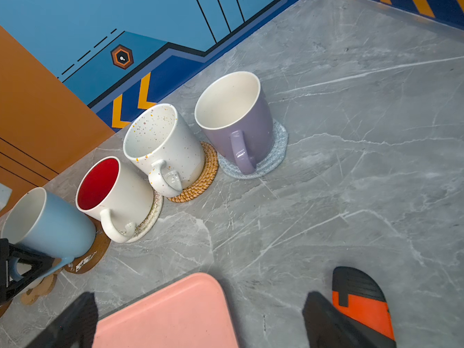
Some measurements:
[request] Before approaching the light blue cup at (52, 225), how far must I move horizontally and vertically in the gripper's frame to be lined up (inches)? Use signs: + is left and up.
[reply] [8.1, -4.7]
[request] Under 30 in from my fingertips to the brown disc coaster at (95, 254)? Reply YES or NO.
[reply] YES
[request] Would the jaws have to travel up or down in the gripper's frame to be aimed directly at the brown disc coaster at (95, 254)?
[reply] down
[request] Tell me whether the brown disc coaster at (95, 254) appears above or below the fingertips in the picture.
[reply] above
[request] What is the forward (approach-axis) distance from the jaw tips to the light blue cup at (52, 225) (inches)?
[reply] 7.7
